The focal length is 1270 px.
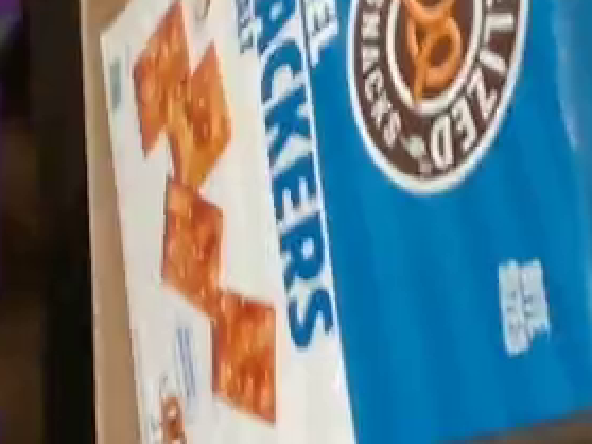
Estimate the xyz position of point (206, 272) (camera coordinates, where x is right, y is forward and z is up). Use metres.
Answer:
(-0.021, 0.307, -0.012)

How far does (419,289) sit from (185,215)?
0.113 metres

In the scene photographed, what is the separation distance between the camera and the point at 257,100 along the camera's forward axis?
279mm

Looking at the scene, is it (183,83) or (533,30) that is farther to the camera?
(183,83)

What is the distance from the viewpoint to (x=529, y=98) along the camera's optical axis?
0.622 feet

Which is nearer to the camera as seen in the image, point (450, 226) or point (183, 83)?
point (450, 226)

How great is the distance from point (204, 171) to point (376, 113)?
0.083m

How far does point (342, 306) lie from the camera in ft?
0.798

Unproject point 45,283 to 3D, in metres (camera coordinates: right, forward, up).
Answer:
(-0.079, 0.422, -0.020)

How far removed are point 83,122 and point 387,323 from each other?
195 mm

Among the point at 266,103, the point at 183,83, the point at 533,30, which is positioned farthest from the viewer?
the point at 183,83

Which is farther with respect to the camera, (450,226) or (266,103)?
(266,103)

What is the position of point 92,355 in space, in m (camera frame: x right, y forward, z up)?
(-0.058, 0.379, -0.039)

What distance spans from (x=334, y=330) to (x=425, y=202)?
41 millimetres

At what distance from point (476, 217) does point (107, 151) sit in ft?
0.650

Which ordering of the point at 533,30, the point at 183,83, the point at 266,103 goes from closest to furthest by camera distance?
the point at 533,30
the point at 266,103
the point at 183,83

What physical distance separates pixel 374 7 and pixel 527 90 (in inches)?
2.08

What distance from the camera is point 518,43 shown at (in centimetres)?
19.3

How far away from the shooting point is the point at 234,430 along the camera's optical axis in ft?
0.965

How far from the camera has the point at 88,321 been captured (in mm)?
381

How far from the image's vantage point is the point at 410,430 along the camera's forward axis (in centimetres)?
22.0

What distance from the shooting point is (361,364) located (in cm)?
23.6

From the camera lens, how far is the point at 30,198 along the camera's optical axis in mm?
1055
